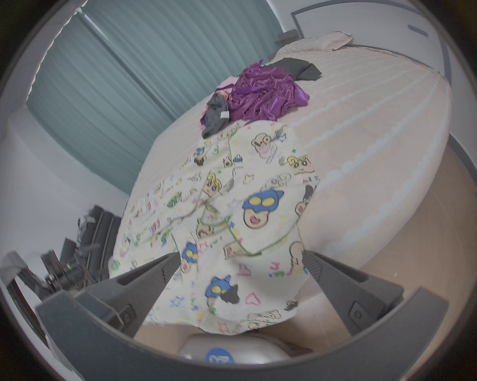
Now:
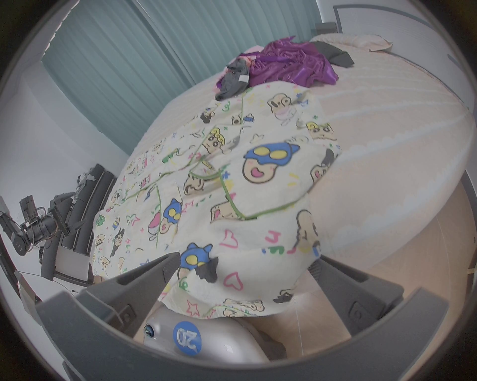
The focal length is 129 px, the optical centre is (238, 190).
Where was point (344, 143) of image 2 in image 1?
[321, 172]
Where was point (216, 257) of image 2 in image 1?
[236, 285]
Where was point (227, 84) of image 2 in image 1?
[210, 121]
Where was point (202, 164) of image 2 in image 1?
[207, 211]
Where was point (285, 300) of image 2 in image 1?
[293, 307]
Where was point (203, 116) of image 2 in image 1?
[196, 160]
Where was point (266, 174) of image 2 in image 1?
[262, 220]
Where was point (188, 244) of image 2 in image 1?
[211, 278]
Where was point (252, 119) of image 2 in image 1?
[240, 159]
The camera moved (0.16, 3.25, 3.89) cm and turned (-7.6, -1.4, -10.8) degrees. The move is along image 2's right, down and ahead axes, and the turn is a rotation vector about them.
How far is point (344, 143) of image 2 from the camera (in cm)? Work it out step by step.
Same point in image 1: (321, 172)
Lens distortion: too large to triangulate
Estimated depth ~ 12.2 cm
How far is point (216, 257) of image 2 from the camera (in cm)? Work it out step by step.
Same point in image 1: (236, 285)
Lens distortion: too large to triangulate
Estimated depth ~ 11.4 cm
